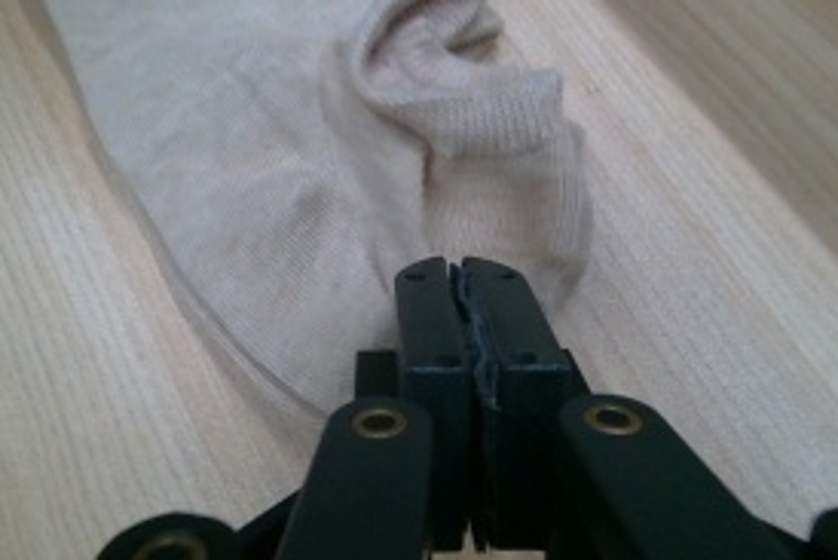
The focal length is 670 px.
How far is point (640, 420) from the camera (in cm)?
6.4
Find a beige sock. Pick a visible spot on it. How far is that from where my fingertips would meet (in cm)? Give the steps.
Where the fingertips would meet: pixel (448, 317), depth ~ 11.2 cm
Beige sock: pixel (331, 151), depth ~ 12.7 cm
Forward = object depth - fingertip depth = 12.7 - 11.2 = 1.5 cm
Right of the fingertips ~ -2.1 cm
Down from the fingertips ~ -3.0 cm
Distance = sqrt(forward**2 + right**2 + down**2) = sqrt(1.5**2 + (-2.1)**2 + (-3.0)**2) = 4.0 cm
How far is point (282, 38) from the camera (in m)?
0.14
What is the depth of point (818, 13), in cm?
14.6
